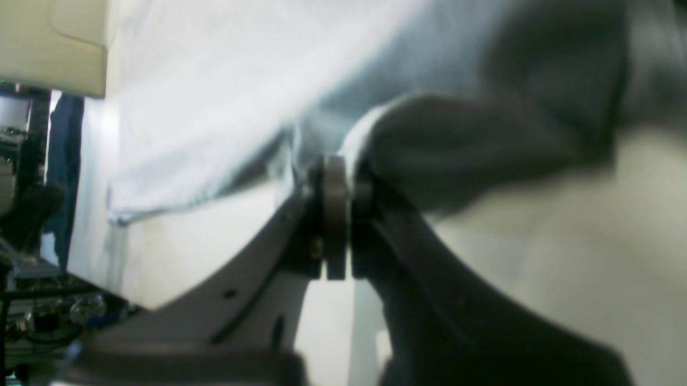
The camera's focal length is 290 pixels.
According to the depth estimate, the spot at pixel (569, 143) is 10 cm from the camera.
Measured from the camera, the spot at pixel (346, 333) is 16 cm away.
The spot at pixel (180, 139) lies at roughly 31 cm from the camera.
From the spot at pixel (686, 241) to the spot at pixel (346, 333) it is 14 cm.
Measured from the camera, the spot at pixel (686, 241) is 8 cm away.
